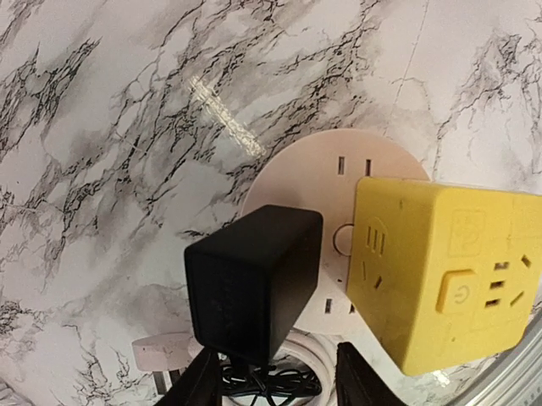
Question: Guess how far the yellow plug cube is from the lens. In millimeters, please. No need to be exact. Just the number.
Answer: 67

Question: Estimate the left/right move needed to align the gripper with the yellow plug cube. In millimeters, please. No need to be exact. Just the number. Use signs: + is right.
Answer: 44

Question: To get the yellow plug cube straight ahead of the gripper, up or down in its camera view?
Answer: up

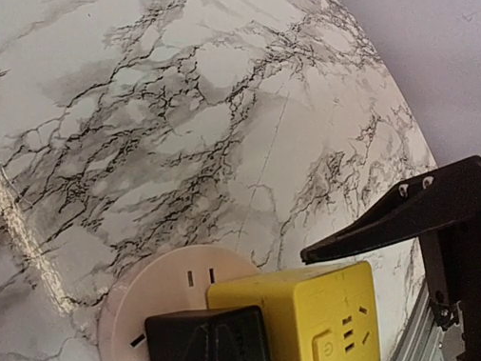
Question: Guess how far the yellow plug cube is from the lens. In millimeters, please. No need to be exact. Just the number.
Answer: 111

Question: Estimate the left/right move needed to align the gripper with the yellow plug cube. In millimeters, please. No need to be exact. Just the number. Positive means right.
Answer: 41

